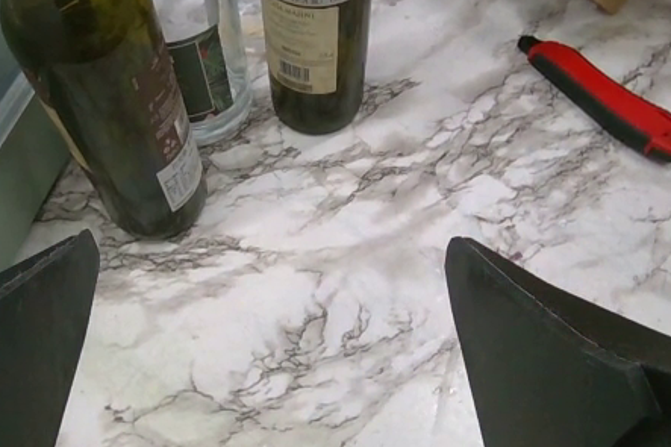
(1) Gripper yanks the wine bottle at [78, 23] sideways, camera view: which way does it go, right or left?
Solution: Right
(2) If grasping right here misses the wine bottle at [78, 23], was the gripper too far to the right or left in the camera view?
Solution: Right
